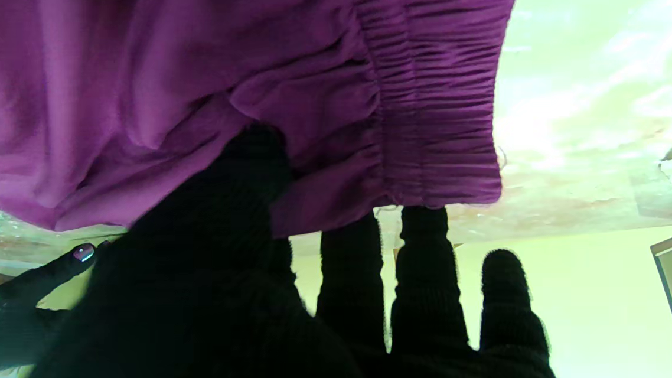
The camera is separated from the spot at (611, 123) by 15.4 centimeters.
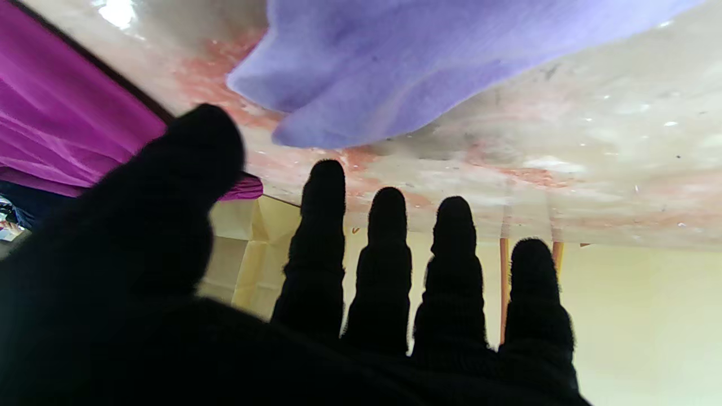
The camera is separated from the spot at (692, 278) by 29.7 centimeters.
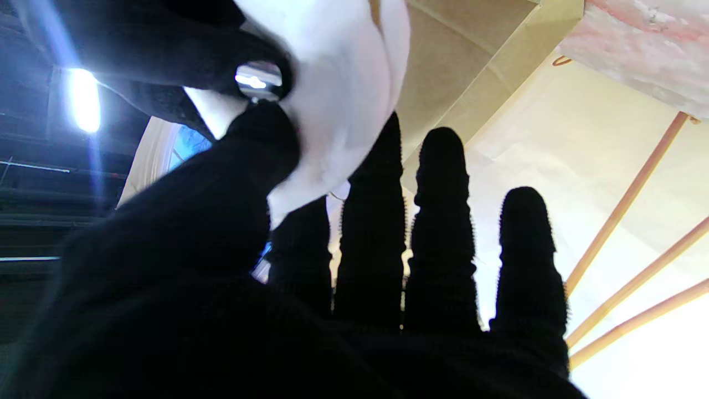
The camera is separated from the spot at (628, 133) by 39.9 centimeters.
